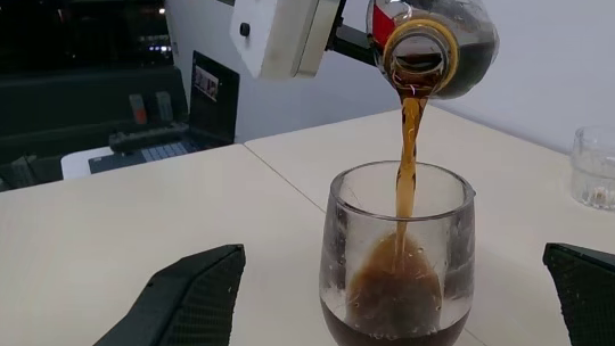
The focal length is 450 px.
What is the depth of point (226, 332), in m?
0.090
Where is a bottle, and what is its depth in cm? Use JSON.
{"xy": [432, 33], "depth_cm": 17.5}
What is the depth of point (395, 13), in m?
0.181
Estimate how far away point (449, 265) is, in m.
0.186
